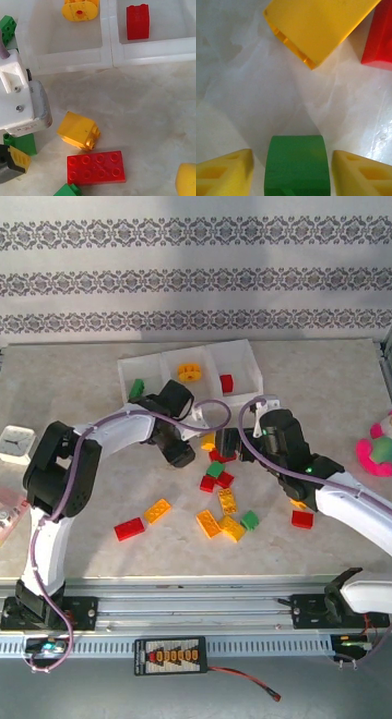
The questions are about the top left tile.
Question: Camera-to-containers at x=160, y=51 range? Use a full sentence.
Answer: In this image, the depth of the containers at x=160, y=51 is roughly 28.5 cm.

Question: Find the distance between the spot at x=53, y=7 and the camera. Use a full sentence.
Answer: The distance between the lens and the spot at x=53, y=7 is 39.9 cm.

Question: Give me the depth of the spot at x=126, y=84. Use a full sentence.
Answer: Looking through the camera, the spot at x=126, y=84 is about 31.4 cm away.

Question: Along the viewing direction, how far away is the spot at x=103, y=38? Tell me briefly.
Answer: The spot at x=103, y=38 sits 28.3 cm from the camera.

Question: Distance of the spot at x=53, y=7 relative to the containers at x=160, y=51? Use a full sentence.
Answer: Measured in 3D, the distance from the containers at x=160, y=51 to the spot at x=53, y=7 is 22.8 cm.

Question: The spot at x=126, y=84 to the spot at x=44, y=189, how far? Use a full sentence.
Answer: The segment joining the spot at x=126, y=84 and the spot at x=44, y=189 has a length of 17.5 cm.

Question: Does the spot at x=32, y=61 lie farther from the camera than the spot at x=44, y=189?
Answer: yes

